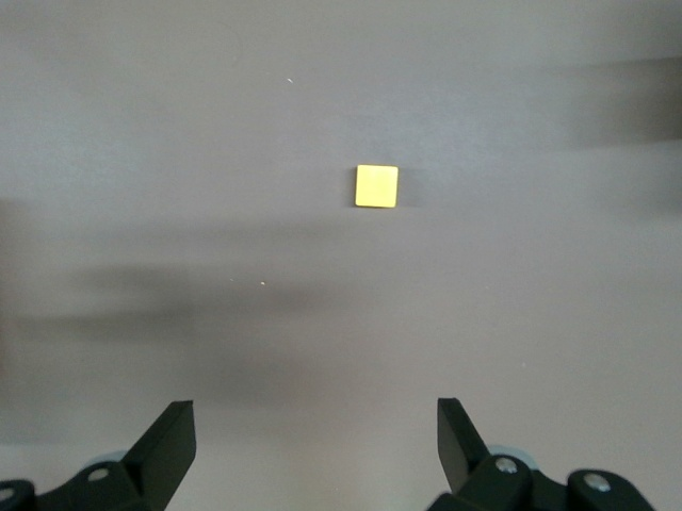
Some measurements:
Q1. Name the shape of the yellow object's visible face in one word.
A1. Square

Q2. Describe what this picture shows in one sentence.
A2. A small yellow block sits on a plain grey surface, with two black gripper fingers visible at the bottom edge.

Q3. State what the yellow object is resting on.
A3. The yellow object is resting on a smooth grey surface.

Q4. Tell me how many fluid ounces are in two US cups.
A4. There are 16 US fluid ounces in two US cups.

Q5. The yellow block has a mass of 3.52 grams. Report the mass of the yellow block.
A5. The yellow block has a mass of 3.52 grams.

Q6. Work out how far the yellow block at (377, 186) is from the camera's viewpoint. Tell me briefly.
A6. Somewhere near 50.6 centimeters.

